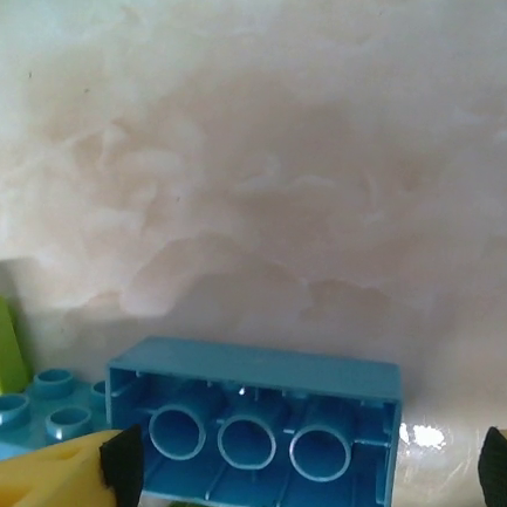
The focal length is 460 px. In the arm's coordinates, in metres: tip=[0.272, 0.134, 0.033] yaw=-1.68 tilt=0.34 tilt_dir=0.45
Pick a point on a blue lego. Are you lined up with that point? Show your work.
Blue lego: pixel (258, 431)
Going straight down, the gripper lands at: (313, 442)
Gap right in the picture ≈ -0.013 m
Gap up in the picture ≈ 0.000 m
Picture right, in the arm's axes = (cos(yaw), sin(yaw)) = (cos(-1.68), sin(-1.68)) = (-0.109, -0.994)
Picture up, in the arm's axes = (-sin(yaw), cos(yaw)) = (0.994, -0.109)
Move = gap right × picture right + gap up × picture up = -0.013 × (-0.109, -0.994) + 0.000 × (0.994, -0.109) = (0.001, 0.013) m
Target = tip + move = (0.272, 0.134) + (0.001, 0.013) = (0.273, 0.147) m
Length of the move = √(0.001² + 0.013²) = 0.013 m
Lined up (within 0.02 m)? 0.013 < 0.02, so yes
